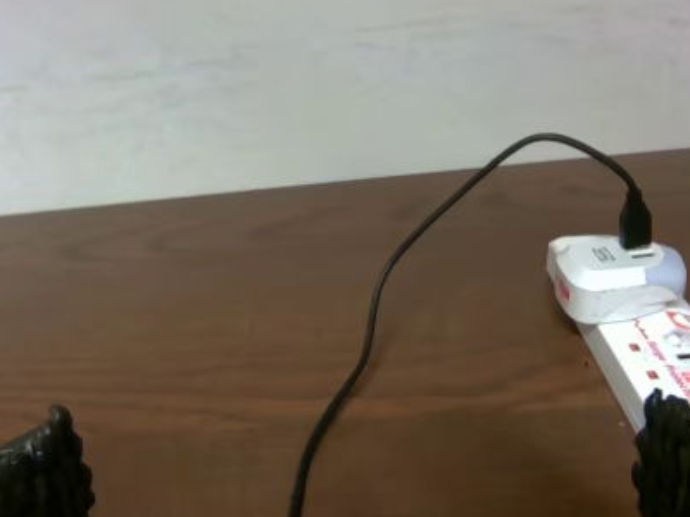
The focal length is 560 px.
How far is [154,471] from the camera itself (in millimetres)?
307

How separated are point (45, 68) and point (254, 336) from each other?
38.1 centimetres

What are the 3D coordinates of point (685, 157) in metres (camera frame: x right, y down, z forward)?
(0.343, -0.102, 0.558)

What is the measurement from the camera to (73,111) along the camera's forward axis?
0.585m

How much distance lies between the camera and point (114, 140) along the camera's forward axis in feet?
1.968

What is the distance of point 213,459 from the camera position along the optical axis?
1.012ft

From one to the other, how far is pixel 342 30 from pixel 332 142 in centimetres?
11.2

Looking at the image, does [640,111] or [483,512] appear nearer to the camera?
[483,512]

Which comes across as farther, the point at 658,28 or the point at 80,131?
the point at 80,131

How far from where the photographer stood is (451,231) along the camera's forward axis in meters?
0.491

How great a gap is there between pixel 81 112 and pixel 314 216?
0.890ft

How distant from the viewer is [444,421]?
12.21 inches

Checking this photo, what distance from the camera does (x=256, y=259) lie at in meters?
0.493

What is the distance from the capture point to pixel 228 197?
2.022 ft

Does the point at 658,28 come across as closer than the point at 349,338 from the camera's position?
No

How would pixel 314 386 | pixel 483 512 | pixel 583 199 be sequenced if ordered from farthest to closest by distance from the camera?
pixel 583 199 > pixel 314 386 > pixel 483 512

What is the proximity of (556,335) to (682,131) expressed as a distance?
14.23 inches

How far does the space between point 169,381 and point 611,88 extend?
0.498m

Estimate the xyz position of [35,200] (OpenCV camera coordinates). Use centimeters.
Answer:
(-35.4, -6.6, 64.0)

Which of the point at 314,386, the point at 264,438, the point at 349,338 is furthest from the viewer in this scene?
the point at 349,338

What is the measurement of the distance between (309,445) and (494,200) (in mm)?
317

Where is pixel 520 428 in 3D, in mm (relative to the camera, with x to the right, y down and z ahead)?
(94, 92, 300)

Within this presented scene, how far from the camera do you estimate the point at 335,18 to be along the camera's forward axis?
0.532m
